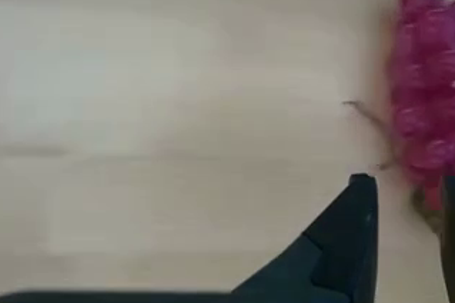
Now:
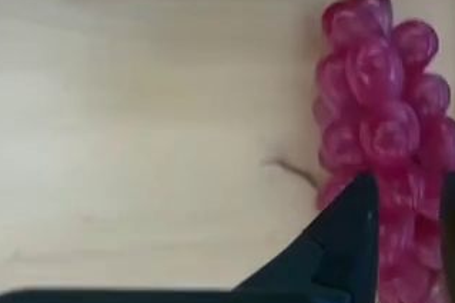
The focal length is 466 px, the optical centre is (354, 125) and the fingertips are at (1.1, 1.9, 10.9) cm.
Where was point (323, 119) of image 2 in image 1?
[391, 69]
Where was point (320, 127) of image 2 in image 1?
[386, 79]
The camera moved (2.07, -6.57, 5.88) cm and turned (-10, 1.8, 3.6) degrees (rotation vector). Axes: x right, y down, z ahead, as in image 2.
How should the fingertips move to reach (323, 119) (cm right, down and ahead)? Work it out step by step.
Match in image 1: (391, 69)
Lens distortion: small
Corrected for the turn = (391, 69) rotated by (10, -1.8, -3.6) degrees = (371, -18)
Disparity in y = -18 - 119 = -137 px
Pixels from centre = -18 - 125 = -143 px
Depth = (focal length * move down - pixels from centre * move ahead) / disparity = (466 * (-6.57) - (-143) * 5.88) / (-137) = (-3061.62 - (-840.84)) / (-137) = -2220.78 / (-137) = 16.2 cm
Right of the camera = (x - centre x) * depth / focal length = (323 - 354) * 16.2 / 466 = -1.1 cm
Down from the camera = (y - centre y) * depth / focal length = (119 - 125) * 16.2 / 466 = -0.2 cm
Offset = (right, down, depth) - fingertips = (-1.1, -0.2, 16.2) - (1.1, 1.9, 10.9) = (-2.2, -2.1, 5.3) cm
Is that point where the fingertips would close? no
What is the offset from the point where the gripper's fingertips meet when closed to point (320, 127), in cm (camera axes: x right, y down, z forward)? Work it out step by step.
Match in image 1: (386, 79)
Lens distortion: small
Corrected for the turn = (386, 79) rotated by (10, -1.8, -3.6) degrees = (366, -7)
Disparity in y = -7 - 127 = -134 px
Pixels from centre = -7 - 125 = -132 px
Depth = (focal length * move down - pixels from centre * move ahead) / disparity = (466 * (-6.57) - (-132) * 5.88) / (-134) = (-3061.62 - (-776.16)) / (-134) = -2285.46 / (-134) = 17.1 cm
Right of the camera = (x - centre x) * depth / focal length = (320 - 354) * 17.1 / 466 = -1.2 cm
Down from the camera = (y - centre y) * depth / focal length = (127 - 125) * 17.1 / 466 = 0.1 cm
Offset = (right, down, depth) - fingertips = (-1.2, 0.1, 17.1) - (1.1, 1.9, 10.9) = (-2.3, -1.8, 6.2) cm
Is that point where the fingertips would close? no
